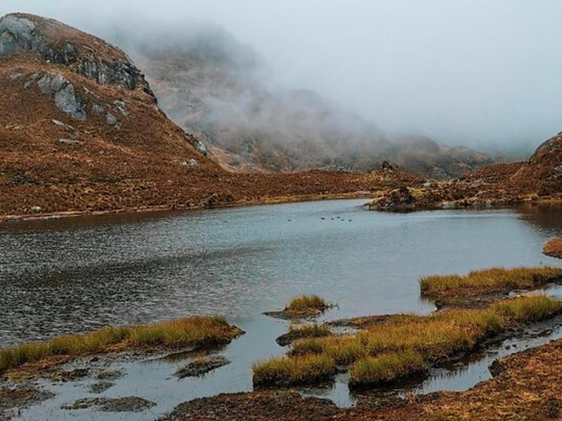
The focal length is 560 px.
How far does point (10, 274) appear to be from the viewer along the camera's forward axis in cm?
6228

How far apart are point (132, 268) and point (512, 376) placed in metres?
48.1

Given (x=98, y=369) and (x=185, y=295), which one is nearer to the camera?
(x=98, y=369)

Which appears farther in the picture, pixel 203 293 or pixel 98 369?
pixel 203 293

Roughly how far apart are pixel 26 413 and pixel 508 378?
2101 cm

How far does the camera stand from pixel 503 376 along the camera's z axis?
24.1 metres

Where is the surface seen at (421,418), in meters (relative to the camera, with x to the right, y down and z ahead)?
(5.06, 7.54, 19.87)

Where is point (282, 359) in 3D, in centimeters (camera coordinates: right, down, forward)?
(8, 747, 2775)

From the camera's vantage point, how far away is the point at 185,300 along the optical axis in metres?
47.0

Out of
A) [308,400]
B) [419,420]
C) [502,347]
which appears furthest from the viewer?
[502,347]

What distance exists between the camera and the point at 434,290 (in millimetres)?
44797

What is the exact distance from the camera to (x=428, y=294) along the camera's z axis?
1755 inches

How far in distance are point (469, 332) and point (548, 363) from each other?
232 inches

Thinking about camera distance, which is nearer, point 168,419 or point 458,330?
point 168,419

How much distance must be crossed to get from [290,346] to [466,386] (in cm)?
1119

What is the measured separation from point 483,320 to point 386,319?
647 cm

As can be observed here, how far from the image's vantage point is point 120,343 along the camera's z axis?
3473 centimetres

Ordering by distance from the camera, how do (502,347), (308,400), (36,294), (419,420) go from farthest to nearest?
(36,294), (502,347), (308,400), (419,420)

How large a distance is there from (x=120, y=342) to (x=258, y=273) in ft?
82.1

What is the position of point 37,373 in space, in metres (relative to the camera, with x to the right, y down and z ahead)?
(-13.16, 8.84, 30.38)

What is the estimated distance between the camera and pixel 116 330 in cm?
3605

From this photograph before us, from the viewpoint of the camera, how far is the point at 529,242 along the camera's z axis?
6954 cm

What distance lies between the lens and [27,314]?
44271 mm
